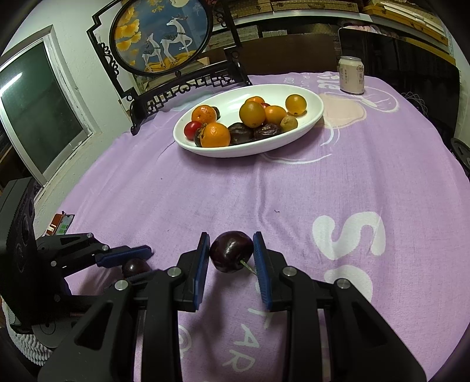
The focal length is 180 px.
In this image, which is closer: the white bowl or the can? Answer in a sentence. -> The white bowl is nearer.
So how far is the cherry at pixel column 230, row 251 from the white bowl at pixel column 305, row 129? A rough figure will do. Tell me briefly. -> 17 centimeters or so.
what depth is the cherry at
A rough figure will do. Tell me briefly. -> Maybe 11 centimeters.
